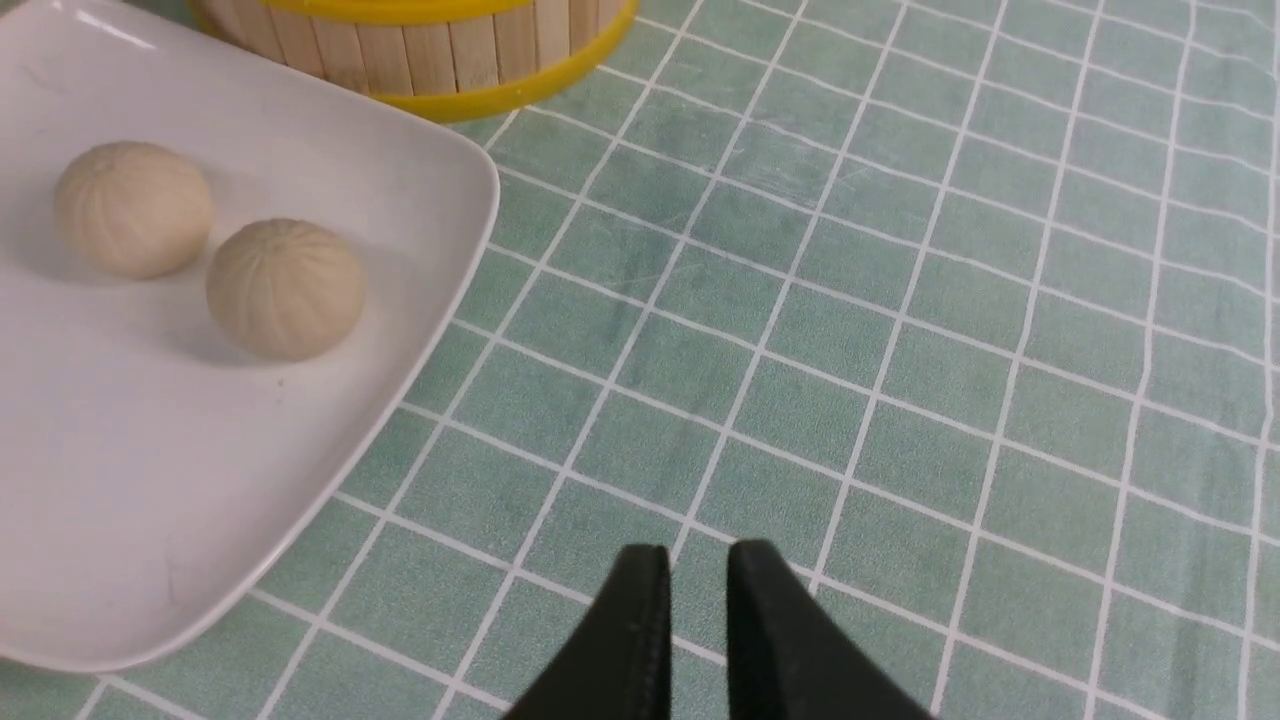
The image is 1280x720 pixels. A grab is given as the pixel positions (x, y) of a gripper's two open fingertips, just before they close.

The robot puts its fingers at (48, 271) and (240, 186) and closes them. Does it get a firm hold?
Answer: Yes

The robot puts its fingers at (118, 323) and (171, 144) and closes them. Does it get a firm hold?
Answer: Yes

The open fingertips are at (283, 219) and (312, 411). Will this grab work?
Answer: Yes

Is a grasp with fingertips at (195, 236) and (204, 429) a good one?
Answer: No

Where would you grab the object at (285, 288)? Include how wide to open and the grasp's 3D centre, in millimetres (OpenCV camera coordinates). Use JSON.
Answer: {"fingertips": [[193, 349], [393, 273]], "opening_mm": 75, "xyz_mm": [-134, -25, 337]}

